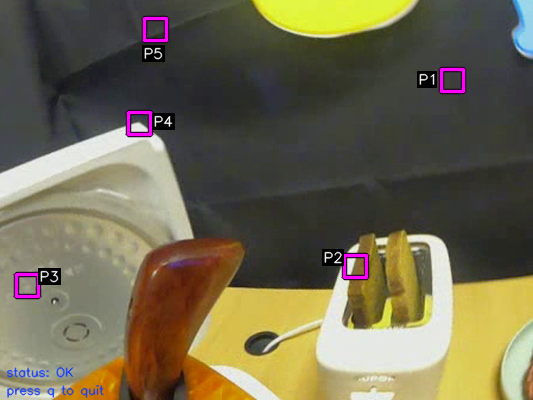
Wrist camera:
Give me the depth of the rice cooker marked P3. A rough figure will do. around 23 centimeters
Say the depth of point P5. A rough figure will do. around 62 centimeters
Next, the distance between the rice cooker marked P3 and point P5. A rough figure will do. around 59 centimeters
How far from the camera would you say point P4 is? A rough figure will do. around 70 centimeters
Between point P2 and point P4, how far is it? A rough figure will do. around 53 centimeters
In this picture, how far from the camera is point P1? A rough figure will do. around 52 centimeters
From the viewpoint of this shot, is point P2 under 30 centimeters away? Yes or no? no
